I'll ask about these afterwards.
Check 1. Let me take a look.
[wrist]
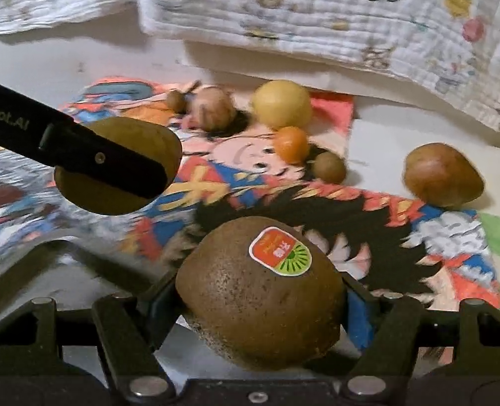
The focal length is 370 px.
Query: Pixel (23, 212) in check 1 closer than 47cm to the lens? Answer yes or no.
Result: Yes.
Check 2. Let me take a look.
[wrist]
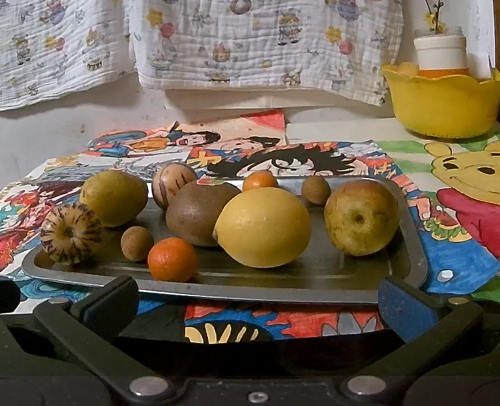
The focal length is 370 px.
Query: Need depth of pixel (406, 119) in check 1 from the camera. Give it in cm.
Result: Roughly 39.9cm.
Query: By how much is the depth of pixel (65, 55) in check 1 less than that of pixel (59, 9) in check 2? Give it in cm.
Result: 8.8cm.
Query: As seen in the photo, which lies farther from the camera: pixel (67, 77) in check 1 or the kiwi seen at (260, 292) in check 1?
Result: Pixel (67, 77) in check 1.
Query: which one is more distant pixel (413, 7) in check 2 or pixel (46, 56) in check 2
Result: Pixel (46, 56) in check 2.
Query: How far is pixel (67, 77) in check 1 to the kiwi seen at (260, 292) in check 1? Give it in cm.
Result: Roughly 57.2cm.
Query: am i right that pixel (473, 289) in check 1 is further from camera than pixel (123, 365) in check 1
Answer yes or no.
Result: Yes.
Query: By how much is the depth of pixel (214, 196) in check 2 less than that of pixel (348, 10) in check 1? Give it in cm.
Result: 5.7cm.
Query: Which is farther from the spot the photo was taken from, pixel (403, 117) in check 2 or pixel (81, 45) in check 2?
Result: Pixel (81, 45) in check 2.
